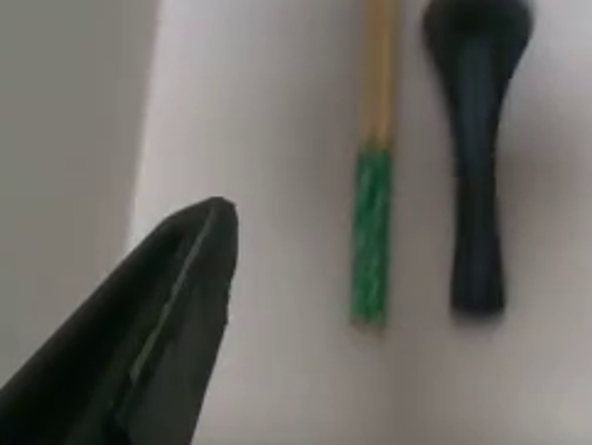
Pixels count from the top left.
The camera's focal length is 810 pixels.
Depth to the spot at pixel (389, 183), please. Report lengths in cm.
Approximately 32.7 cm.

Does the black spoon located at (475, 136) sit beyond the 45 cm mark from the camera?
Nope.

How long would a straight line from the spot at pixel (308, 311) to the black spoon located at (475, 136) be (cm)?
Approximately 9.5 cm.

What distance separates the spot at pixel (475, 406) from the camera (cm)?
Approximately 30.4 cm.

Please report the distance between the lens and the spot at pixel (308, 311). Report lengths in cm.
Approximately 32.5 cm.

